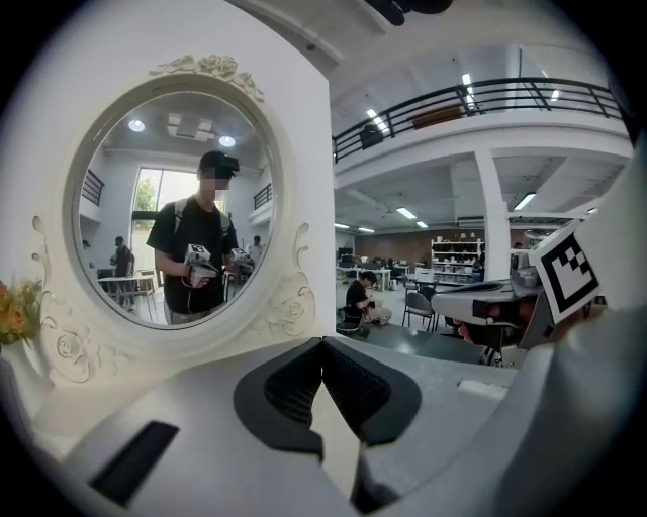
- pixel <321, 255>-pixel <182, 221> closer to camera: Pixel <182, 221>.
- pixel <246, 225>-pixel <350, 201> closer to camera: Pixel <246, 225>.
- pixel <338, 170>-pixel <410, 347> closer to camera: Pixel <410, 347>.
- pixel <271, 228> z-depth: 346 mm.
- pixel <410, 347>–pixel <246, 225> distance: 2160 mm.
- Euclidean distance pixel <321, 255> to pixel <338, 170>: 2808 mm.
